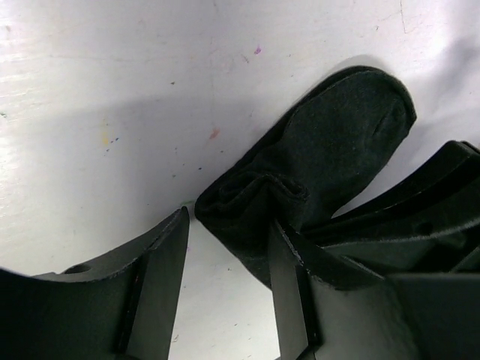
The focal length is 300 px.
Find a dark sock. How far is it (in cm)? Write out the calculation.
Pixel: (327, 148)
Endpoints: (228, 248), (396, 79)
Span in pixels = √((396 - 228)² + (248 - 79)²) = 238 px
Real span ≈ 13.6 cm
Distance = focal length × real span / span in pixels = 300 × 13.6 / 238 = 17.1 cm
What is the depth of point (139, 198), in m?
0.139
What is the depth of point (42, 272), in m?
0.134
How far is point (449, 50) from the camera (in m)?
0.193
